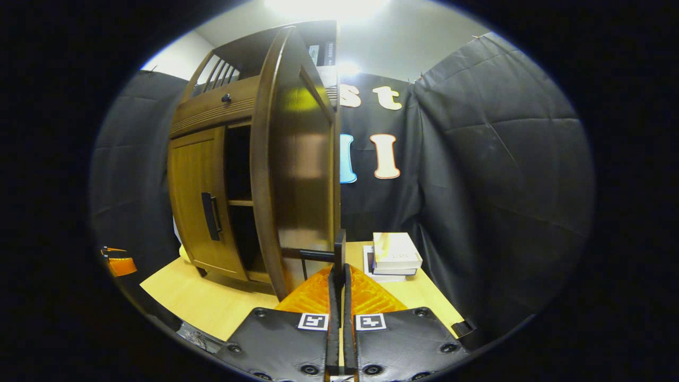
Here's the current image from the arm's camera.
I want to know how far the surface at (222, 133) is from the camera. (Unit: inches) That's 12.8in.
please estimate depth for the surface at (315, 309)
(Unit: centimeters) Around 7.5cm.
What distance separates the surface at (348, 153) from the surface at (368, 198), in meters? Roughly 0.341m in a straight line.
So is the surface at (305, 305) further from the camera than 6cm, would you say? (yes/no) yes
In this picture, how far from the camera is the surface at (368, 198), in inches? 41.4in or so.
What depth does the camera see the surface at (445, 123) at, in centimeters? I'd say 74.3cm.
